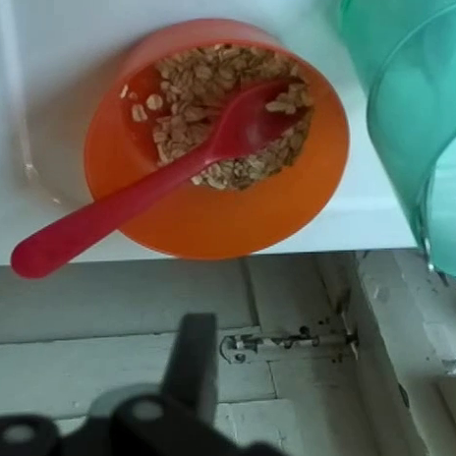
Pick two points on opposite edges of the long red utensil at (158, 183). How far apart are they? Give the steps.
Actual span ≈ 13.5 cm
Opposite edges: (23, 277), (269, 107)
Span in the image = √((269 - 23)² + (277 - 107)²) = 299 px
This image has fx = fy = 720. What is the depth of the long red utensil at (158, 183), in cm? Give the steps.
Depth = focal length × actual span / span in the image = 720 × 13.5 / 299 = 32.5 cm
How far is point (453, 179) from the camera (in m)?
0.283
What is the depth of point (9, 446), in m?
0.103
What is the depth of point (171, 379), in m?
0.127
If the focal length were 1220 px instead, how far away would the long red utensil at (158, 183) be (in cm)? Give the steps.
Depth = focal length × actual span / span in the image = 1220 × 13.5 / 299 = 55.1 cm
